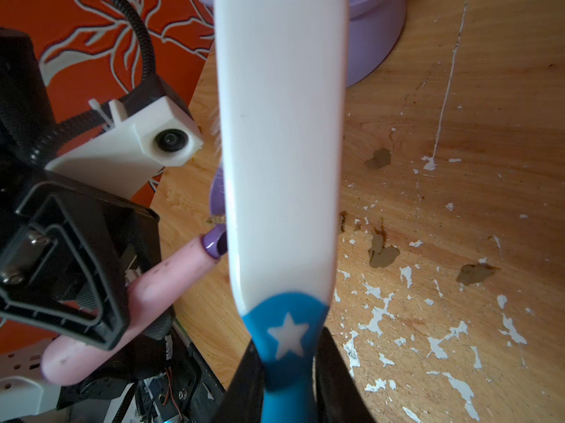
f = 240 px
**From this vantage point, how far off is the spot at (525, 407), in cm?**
About 16.5 centimetres from the camera.

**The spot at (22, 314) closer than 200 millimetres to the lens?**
Yes.

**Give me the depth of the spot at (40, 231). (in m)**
Approximately 0.128 metres.

